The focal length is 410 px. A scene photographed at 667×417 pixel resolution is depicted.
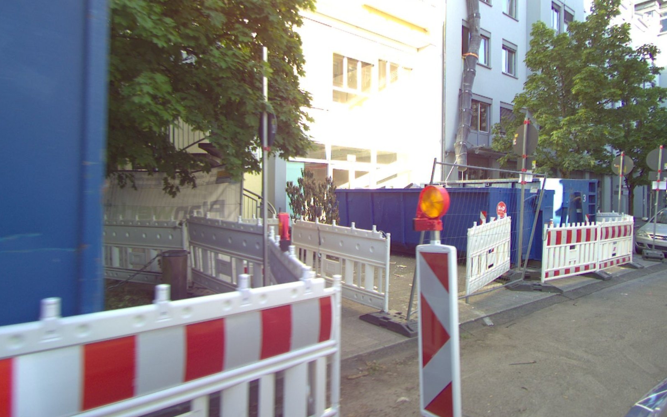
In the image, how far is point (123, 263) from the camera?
6.64 meters

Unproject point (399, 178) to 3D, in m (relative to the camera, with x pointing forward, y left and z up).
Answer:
(18.24, -2.89, 1.25)

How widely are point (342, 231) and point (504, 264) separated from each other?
3.41 metres

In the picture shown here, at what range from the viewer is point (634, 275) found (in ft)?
29.8

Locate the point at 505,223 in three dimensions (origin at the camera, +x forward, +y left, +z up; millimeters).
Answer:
(7527, -3060, -251)

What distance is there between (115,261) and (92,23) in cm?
612

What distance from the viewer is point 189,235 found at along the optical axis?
6015 millimetres

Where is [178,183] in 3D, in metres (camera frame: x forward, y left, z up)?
(6.47, 2.46, 0.39)

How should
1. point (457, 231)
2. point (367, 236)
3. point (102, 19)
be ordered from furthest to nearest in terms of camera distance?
point (367, 236)
point (457, 231)
point (102, 19)

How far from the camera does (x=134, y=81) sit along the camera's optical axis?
11.6ft

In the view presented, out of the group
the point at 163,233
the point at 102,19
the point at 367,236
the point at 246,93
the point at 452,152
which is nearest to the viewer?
the point at 102,19

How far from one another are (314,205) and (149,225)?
531 cm

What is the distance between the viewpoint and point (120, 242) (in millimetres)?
6691

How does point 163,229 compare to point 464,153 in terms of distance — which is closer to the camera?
point 163,229

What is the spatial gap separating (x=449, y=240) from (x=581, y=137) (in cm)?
740

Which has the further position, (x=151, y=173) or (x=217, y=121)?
(x=151, y=173)

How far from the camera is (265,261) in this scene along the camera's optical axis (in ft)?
29.3

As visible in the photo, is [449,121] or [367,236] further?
[449,121]

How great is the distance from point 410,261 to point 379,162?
277 inches

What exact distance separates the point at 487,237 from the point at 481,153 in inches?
522

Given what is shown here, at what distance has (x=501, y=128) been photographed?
66.2 ft

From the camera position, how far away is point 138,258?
256 inches

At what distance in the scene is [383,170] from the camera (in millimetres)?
18955
